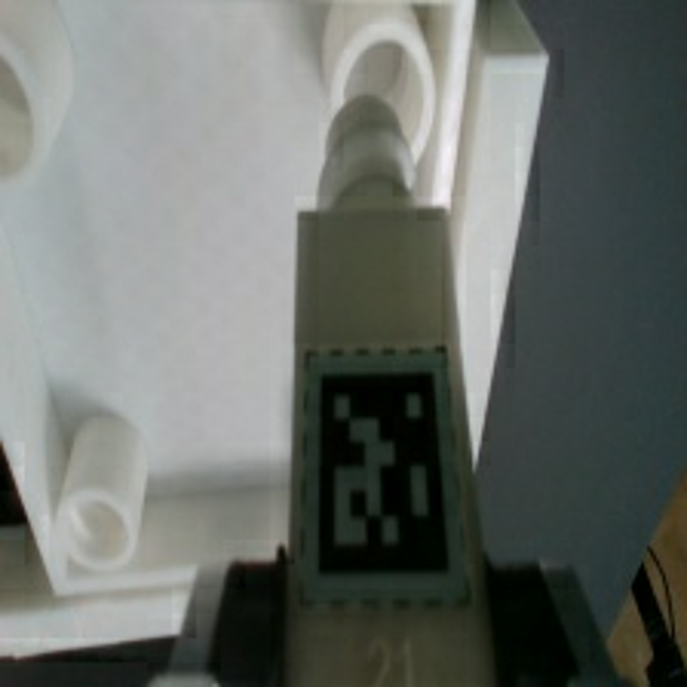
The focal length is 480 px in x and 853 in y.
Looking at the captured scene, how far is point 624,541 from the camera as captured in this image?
31.3 cm

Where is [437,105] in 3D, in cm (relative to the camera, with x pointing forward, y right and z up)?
(16.4, 3.0, 4.4)

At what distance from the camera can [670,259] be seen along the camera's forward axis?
0.749 feet

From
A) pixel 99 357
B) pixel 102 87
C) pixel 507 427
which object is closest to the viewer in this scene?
pixel 102 87

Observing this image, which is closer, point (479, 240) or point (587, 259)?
point (479, 240)

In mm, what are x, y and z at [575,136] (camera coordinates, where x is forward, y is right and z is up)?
(197, 92, 46)

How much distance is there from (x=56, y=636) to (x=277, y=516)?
112 mm

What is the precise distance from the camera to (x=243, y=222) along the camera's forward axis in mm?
192

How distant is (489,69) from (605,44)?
63 mm

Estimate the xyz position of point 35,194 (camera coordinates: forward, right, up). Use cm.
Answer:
(17.5, -11.3, 2.9)

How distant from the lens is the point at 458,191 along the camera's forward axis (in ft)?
0.562

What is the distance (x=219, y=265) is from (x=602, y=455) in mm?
220

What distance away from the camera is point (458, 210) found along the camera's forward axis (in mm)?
172

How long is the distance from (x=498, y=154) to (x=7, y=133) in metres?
0.165

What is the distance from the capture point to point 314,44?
168mm

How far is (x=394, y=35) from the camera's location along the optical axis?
14.5 cm

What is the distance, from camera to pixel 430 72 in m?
0.152

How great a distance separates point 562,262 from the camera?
0.725ft

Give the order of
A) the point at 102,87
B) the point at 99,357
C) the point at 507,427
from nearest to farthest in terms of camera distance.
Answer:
the point at 102,87, the point at 99,357, the point at 507,427

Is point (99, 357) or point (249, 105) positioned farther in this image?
point (99, 357)

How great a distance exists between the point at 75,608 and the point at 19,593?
0.089 feet

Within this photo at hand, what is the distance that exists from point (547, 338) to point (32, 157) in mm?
217
